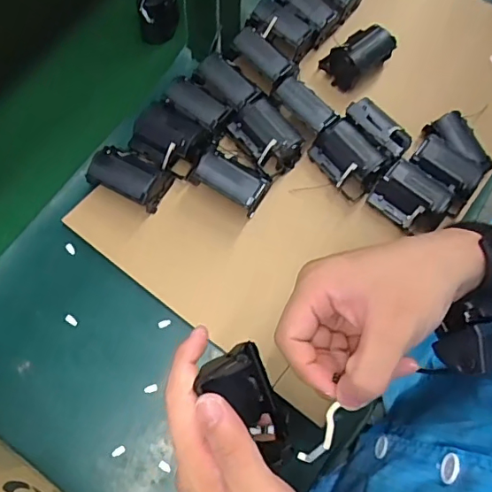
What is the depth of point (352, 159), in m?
0.480
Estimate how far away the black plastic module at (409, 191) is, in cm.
48.6
